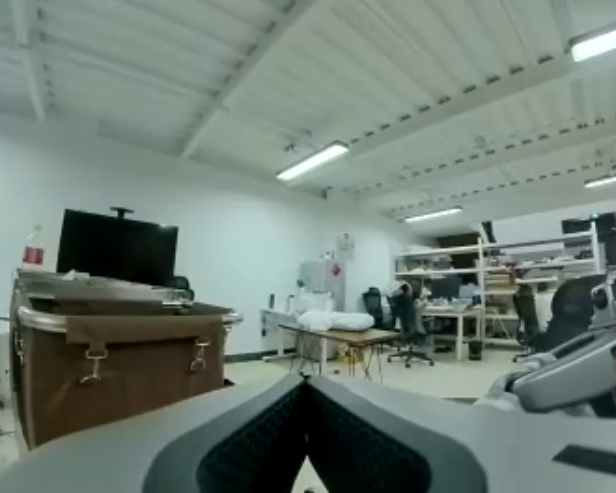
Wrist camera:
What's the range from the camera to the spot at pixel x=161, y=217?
3.34 metres
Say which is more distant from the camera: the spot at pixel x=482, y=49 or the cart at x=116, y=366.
the spot at pixel x=482, y=49
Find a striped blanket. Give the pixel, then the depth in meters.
no striped blanket in view
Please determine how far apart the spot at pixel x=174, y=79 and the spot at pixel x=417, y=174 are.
3.76 metres
